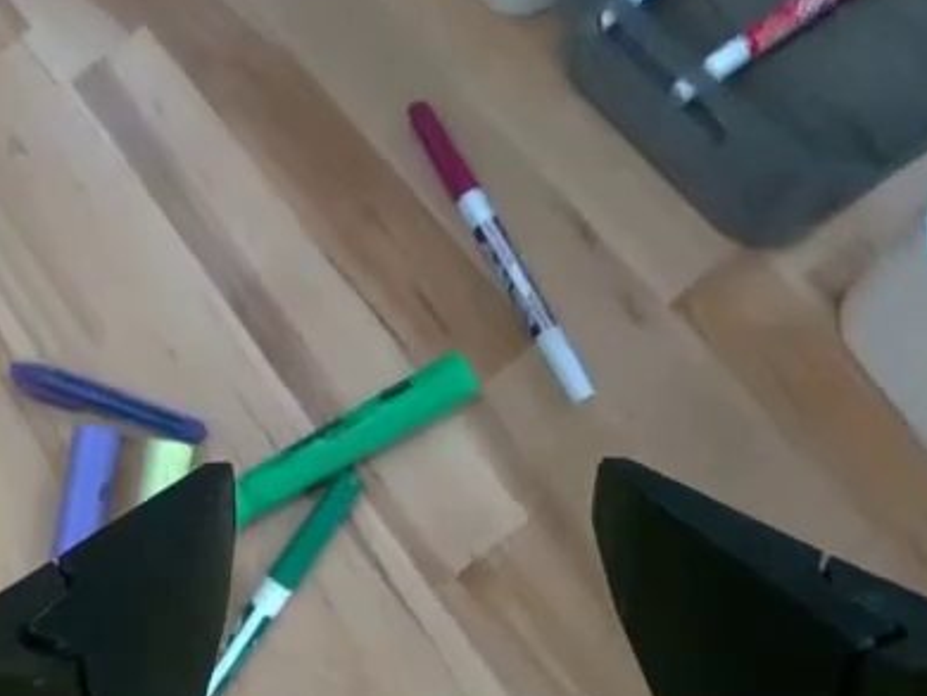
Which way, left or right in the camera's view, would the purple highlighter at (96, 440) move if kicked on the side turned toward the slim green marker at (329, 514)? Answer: Left.
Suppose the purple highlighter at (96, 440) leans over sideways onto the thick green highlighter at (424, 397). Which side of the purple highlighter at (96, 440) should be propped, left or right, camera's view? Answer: Right.
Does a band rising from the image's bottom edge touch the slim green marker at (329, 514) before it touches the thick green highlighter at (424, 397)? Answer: Yes.
